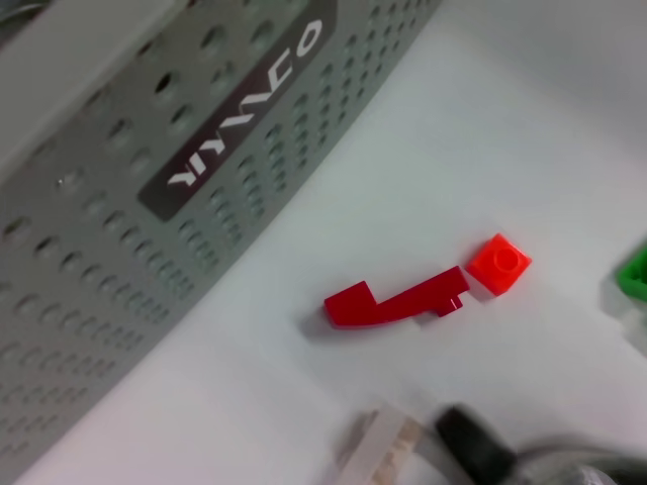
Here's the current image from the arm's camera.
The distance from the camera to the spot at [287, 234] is 22.5 cm.
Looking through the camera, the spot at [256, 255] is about 22.3 cm away.
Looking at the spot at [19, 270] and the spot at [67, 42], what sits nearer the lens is the spot at [67, 42].
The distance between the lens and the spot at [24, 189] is 8.4 cm.
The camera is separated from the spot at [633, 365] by 21.8 cm.
